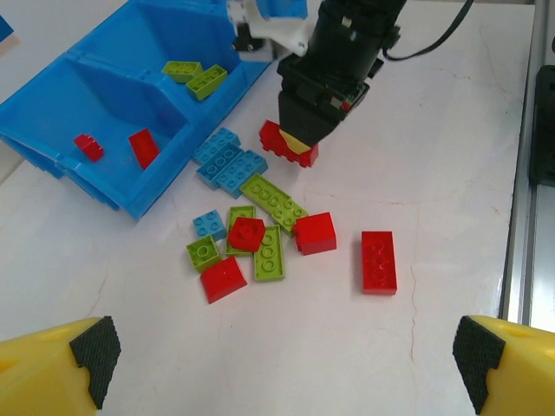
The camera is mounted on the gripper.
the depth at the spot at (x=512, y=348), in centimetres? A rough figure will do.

7 cm.

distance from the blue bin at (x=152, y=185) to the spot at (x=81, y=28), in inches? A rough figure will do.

17 in.

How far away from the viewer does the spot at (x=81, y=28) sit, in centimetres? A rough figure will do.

63 cm.

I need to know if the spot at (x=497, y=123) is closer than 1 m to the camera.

Yes.

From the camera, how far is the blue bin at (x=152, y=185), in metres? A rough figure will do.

0.43 m.

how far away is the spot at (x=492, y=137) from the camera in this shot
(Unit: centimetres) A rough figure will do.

43 cm.

